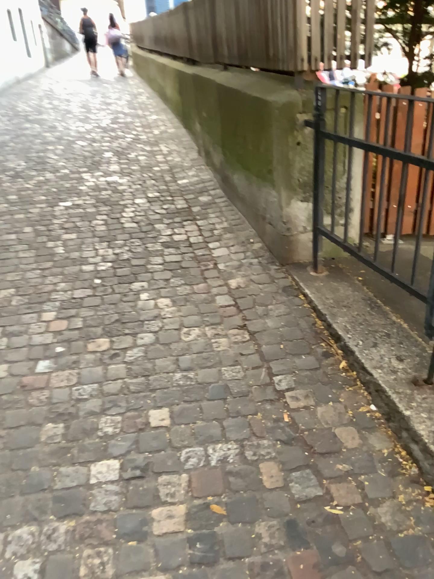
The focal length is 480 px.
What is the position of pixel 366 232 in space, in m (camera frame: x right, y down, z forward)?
(0.80, -0.30, 2.57)

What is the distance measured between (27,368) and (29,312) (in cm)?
48

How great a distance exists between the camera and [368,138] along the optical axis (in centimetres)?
248

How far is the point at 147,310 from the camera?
248cm

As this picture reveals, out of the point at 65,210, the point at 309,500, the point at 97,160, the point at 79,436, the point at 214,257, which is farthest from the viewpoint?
the point at 97,160

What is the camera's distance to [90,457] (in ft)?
5.40

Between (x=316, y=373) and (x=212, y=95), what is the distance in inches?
102

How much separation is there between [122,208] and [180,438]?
247 cm

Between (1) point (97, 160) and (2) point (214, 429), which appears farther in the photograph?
(1) point (97, 160)

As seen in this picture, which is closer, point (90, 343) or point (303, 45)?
point (90, 343)

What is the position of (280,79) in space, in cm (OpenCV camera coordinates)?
(36, -120, 276)

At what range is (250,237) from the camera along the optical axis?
3.20 metres

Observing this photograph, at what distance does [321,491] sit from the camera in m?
1.51

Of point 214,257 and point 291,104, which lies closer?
point 291,104

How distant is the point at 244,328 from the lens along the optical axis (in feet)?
7.58

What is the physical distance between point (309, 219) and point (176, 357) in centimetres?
108

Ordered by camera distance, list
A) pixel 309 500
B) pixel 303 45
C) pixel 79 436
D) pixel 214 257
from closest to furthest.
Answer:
pixel 309 500 → pixel 79 436 → pixel 303 45 → pixel 214 257

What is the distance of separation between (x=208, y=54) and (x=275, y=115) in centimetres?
209

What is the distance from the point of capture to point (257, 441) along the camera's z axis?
5.57ft

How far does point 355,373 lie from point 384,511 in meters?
0.63

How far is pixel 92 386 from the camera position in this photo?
1962 mm

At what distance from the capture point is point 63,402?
6.17 feet

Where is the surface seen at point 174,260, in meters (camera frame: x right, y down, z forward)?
(-0.27, -0.17, 2.98)
